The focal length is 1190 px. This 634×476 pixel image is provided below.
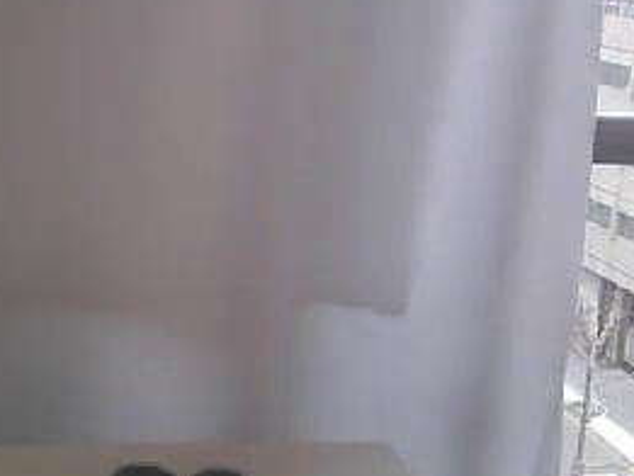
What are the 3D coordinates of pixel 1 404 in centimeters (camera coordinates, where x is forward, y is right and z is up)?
(70.6, -19.0, -10.1)

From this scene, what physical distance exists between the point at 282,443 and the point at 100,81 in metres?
0.25

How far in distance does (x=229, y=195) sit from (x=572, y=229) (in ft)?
0.71

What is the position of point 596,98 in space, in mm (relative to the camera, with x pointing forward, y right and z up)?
(744, 165, 84)

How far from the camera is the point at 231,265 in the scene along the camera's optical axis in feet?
2.37

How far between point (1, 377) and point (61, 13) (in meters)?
0.22

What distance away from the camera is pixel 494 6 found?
72.1 centimetres

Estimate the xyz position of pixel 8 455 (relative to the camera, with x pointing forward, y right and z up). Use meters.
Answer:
(0.677, -0.177, -0.126)

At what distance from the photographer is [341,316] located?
74.7 centimetres

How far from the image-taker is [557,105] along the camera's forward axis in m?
0.74

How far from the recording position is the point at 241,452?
716 mm

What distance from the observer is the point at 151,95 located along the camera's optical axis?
26.84 inches

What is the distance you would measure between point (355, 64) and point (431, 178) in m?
0.09

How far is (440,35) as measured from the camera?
71.4 cm

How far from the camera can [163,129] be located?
27.13 inches

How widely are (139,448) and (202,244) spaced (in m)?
0.13

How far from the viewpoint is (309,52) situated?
2.292 feet
